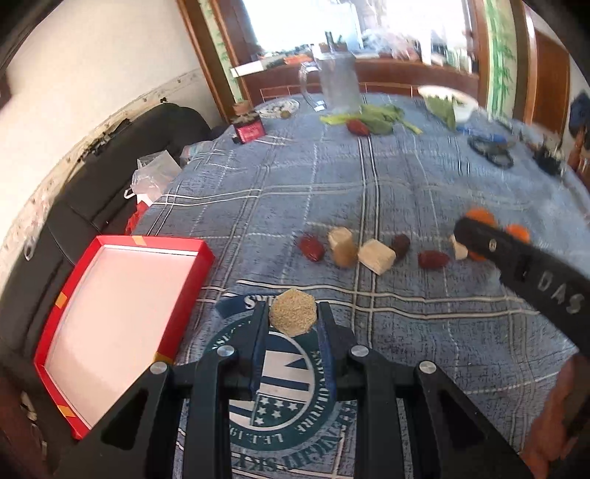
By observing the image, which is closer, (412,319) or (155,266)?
(412,319)

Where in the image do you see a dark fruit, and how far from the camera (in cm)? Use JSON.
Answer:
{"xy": [400, 244], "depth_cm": 18.9}

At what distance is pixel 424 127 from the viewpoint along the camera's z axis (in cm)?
34.2

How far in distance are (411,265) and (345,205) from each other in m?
0.102

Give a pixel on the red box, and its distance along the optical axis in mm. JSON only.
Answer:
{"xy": [121, 317], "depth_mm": 204}

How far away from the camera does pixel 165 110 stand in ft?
3.070

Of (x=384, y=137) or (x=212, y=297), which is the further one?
(x=384, y=137)

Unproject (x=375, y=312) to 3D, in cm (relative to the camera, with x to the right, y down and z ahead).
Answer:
(6.6, 5.0, 16.9)

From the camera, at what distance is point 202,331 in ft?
0.584

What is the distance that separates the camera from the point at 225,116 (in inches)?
50.40

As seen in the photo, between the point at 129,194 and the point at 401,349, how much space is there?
1128 mm

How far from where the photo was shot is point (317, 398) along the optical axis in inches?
5.40

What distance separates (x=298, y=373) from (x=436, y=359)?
0.105 metres

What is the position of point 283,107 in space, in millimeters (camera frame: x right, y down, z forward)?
(-25, -370, 510)

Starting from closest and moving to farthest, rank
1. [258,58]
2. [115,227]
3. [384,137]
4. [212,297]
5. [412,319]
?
[412,319] → [212,297] → [384,137] → [115,227] → [258,58]

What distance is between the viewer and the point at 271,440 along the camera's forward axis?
4.80 inches

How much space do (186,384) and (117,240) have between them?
32.6 cm

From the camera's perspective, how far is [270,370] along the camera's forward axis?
158 mm

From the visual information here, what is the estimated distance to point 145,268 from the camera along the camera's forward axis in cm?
24.9
